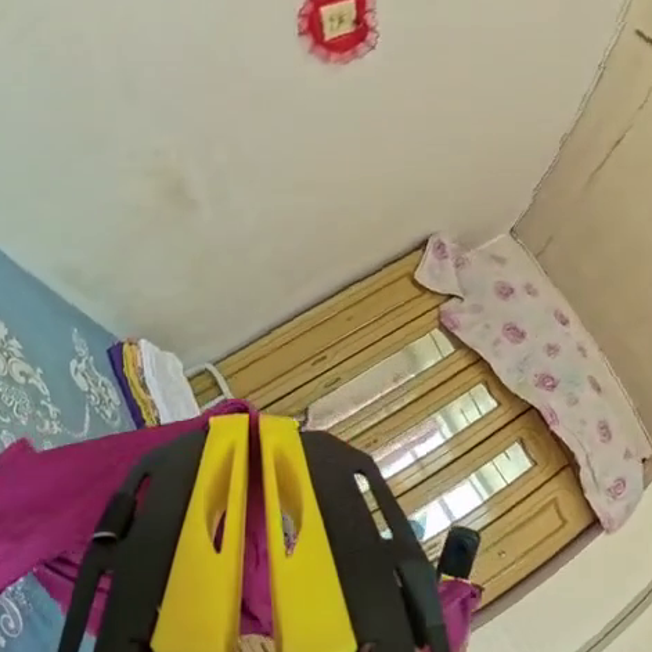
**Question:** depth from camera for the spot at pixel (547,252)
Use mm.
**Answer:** 3223 millimeters

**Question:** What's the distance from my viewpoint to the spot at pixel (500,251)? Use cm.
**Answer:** 336.4 centimeters

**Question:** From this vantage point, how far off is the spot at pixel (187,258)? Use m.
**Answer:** 1.521 meters

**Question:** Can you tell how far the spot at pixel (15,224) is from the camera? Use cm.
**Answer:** 88.7 centimeters

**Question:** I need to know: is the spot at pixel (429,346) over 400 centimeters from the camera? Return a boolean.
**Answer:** false

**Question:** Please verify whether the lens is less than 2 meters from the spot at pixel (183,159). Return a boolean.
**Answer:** true

